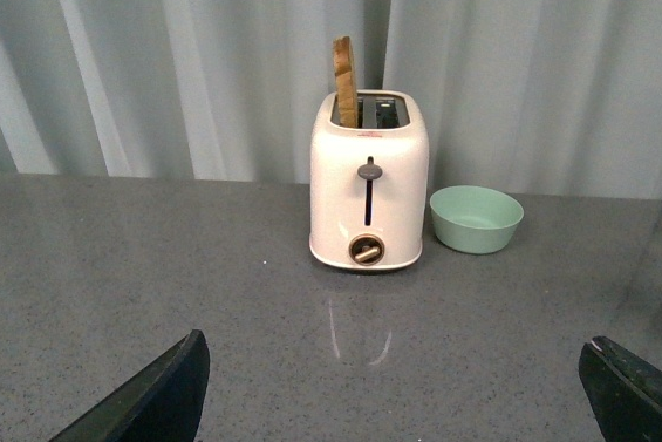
<question>Please tell me the depth of the cream toaster at x=368, y=169 as seen from the camera. Measure in millimetres. Answer in JSON.</question>
<answer>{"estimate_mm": 452}</answer>
